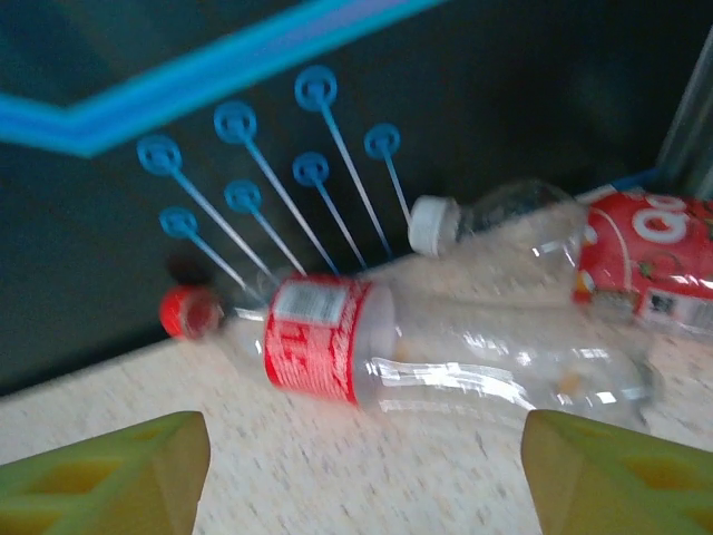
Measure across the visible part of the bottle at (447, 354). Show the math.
Real size ~ 24.2 cm
Opposite edges: (161, 319), (653, 380)
Size in the image = sqrt((653 - 161)**2 + (380 - 319)**2) = 496 px
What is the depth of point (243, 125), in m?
0.18
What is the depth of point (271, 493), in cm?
22.6
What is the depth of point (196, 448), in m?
0.09
